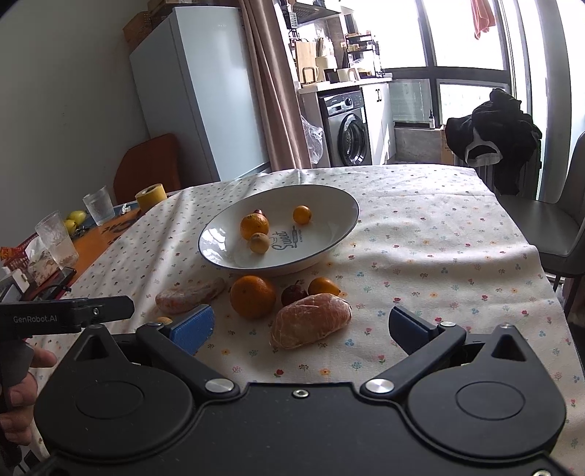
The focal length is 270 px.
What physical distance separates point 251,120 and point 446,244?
45.24 inches

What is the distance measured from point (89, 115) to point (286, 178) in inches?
47.21

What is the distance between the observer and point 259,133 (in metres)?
1.248

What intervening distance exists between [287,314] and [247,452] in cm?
18.8

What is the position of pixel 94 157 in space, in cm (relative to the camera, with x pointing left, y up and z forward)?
(104.7, 42.6, 104.0)

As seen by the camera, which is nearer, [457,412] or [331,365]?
[457,412]

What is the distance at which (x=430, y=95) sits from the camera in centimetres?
222.9

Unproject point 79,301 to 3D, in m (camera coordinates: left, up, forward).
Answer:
(0.156, -0.043, 0.142)

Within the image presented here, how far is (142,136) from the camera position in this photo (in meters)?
1.237

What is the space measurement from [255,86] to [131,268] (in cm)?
111.0

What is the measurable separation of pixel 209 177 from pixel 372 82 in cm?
171.7

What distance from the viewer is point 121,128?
1.126 m

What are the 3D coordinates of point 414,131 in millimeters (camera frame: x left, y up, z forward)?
(-1145, 1104, 2414)

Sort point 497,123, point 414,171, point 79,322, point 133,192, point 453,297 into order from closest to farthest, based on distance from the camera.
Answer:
point 79,322
point 453,297
point 414,171
point 497,123
point 133,192

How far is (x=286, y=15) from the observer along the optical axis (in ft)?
4.170

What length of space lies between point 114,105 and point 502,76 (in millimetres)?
2957

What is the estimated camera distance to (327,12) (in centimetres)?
172.4

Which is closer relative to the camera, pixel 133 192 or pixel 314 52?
pixel 133 192

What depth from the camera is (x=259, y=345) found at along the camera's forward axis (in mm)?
225

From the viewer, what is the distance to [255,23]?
1001 millimetres

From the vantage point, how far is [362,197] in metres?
0.429

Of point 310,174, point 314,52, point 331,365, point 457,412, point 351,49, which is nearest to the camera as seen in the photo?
point 457,412

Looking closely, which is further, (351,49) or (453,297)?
(351,49)
